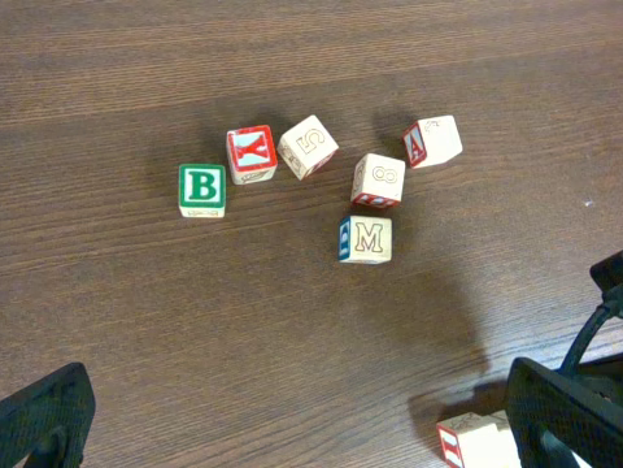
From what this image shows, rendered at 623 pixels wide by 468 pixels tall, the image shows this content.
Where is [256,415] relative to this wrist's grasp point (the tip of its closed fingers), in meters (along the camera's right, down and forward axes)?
(-0.035, 0.092, 0.196)

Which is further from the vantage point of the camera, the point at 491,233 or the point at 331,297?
the point at 491,233

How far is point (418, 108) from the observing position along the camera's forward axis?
14.22 inches

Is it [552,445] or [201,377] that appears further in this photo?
[201,377]

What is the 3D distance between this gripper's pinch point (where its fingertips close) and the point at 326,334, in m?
0.220

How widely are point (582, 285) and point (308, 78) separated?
29.1cm

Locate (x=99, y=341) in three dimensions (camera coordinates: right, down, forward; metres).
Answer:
(-0.143, 0.072, 0.278)

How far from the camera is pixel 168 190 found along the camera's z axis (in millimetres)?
305

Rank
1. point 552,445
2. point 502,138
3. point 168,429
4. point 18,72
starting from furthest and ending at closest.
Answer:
point 502,138
point 18,72
point 168,429
point 552,445

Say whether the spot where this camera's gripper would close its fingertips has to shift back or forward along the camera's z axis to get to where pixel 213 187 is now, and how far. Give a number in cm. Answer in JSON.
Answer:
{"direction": "forward", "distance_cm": 18.5}

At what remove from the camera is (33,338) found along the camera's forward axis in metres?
0.270

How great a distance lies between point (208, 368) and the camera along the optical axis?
290 mm

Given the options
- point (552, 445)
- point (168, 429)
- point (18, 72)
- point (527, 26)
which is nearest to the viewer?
point (552, 445)

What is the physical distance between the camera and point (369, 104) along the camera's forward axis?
35.2 cm

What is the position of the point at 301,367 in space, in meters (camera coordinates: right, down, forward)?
(-0.007, 0.096, 0.303)

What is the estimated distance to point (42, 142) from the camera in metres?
0.293

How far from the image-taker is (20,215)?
28.2 centimetres

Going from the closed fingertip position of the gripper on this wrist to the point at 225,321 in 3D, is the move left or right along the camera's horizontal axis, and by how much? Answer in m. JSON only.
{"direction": "left", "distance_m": 0.058}

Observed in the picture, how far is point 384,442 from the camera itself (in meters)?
0.306

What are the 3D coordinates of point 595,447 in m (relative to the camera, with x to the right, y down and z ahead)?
(0.045, 0.034, 0.068)

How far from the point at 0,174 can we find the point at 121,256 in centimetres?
10.0

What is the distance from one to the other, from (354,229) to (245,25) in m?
0.192

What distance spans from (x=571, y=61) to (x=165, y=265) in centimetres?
41.4

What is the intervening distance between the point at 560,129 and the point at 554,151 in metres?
0.023

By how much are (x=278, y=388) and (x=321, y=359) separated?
0.037 metres

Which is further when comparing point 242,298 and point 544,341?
point 544,341

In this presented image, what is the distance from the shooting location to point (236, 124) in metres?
0.325
